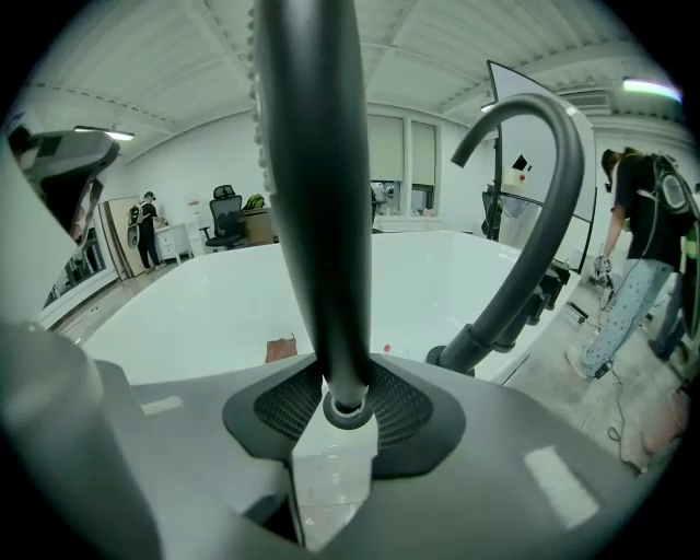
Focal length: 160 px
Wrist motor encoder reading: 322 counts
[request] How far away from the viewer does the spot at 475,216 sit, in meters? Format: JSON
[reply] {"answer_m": 3.39}
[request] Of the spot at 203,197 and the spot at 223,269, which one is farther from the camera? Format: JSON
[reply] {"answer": "spot at 203,197"}
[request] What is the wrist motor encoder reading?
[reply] The wrist motor encoder reads 322 counts.
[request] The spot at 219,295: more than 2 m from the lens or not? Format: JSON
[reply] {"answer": false}
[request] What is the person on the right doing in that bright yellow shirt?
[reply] Their shirt is black, not yellow.
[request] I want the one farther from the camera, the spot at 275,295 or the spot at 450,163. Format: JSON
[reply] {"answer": "spot at 450,163"}
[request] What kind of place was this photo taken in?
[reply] It is an indoor room with white walls, like an office or workshop.
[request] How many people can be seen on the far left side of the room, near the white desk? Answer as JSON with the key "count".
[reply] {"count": 1}
